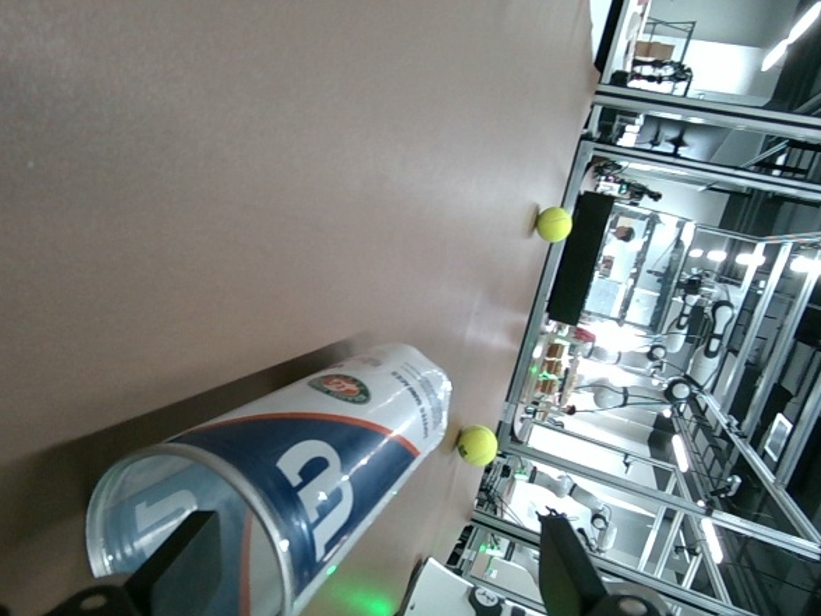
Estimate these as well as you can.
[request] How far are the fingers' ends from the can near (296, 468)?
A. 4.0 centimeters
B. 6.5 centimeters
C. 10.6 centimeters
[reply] A
